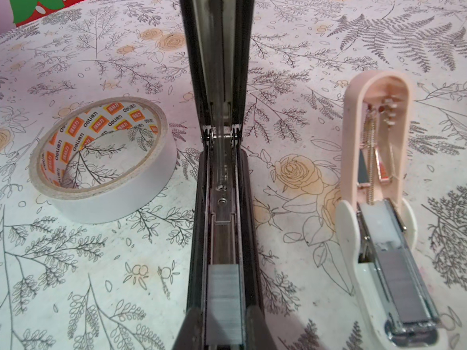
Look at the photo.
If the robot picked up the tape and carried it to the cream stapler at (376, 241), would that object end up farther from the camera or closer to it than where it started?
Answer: closer
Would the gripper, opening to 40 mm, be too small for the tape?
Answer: yes
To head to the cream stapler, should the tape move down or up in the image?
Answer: down
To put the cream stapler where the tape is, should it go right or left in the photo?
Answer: left
